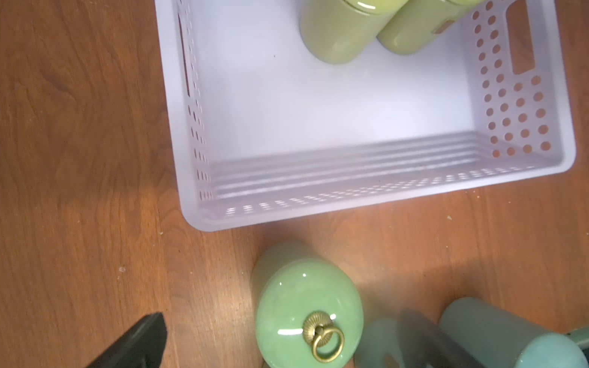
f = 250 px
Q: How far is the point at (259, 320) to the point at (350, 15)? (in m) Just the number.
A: 0.228
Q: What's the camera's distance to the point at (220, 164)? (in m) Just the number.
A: 0.250
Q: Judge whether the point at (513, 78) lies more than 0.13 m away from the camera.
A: yes
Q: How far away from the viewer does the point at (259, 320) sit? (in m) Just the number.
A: 0.173
